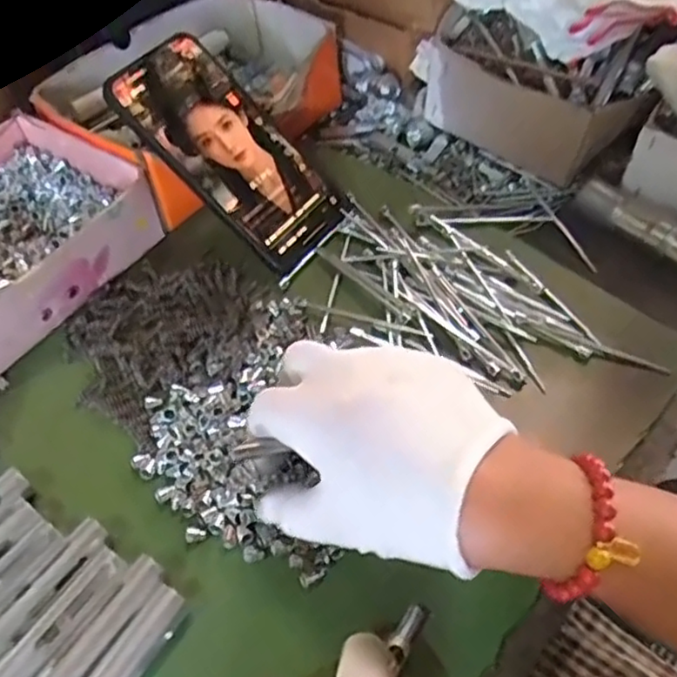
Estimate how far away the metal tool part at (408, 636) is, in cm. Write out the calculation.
Opposite edges: (422, 604), (395, 657)
Physical size across the view ~ 2.6 cm
Size in pixels = sqrt((422 - 395)**2 + (657 - 604)**2) = 59 px
Focal length ~ 650 px
Depth = focal length * physical size / size in pixels = 650 * 2.6 / 59 = 28.6 cm
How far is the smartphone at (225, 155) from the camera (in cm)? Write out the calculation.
Opposite edges: (137, 58), (318, 246)
Physical size across the view ~ 16.9 cm
Size in pixels = sqrt((318 - 137)**2 + (246 - 58)**2) = 261 px
Depth = focal length * physical size / size in pixels = 650 * 16.9 / 261 = 42.1 cm
